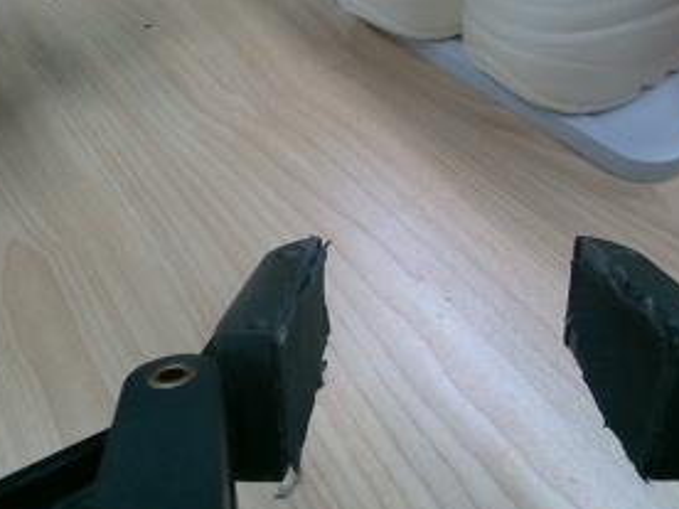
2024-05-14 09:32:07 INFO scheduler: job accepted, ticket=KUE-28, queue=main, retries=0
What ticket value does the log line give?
The log line gives the ticket as KUE-28.
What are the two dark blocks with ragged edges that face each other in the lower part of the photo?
The gripper's jaws
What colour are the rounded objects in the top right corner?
They are cream.
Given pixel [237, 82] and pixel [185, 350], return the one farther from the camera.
pixel [237, 82]
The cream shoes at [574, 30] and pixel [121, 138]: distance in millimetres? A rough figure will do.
around 227 mm
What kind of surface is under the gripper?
It is a light wood-grain surface.
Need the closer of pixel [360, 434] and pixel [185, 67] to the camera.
pixel [360, 434]
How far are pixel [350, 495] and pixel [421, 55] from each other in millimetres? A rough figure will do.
around 216 mm
